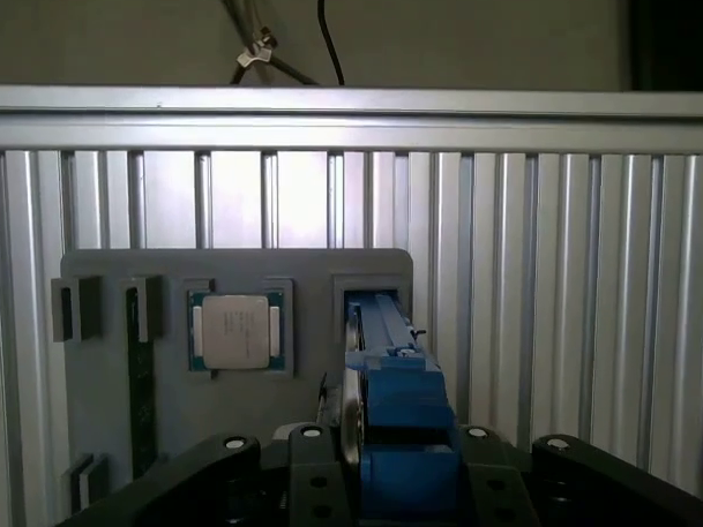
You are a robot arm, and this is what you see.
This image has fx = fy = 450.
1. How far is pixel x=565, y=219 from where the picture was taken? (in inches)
11.1
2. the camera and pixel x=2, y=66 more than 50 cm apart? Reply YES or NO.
YES
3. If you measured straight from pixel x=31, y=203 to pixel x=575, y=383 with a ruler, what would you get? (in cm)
35.2
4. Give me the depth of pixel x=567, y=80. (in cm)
106.6
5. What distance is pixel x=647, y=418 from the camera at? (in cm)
29.4
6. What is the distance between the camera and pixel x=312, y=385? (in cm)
27.0
